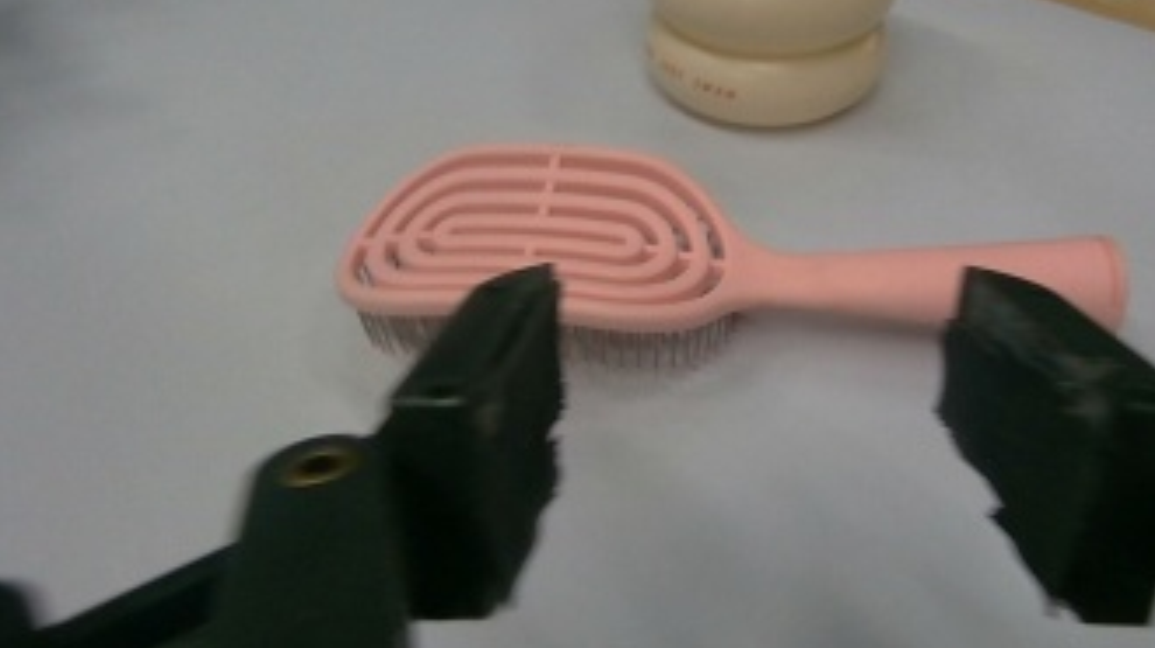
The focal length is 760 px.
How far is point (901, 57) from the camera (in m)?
0.352
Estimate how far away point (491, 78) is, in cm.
34.0
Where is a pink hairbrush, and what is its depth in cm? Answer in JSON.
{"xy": [589, 208], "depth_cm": 23.0}
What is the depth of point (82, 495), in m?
0.199
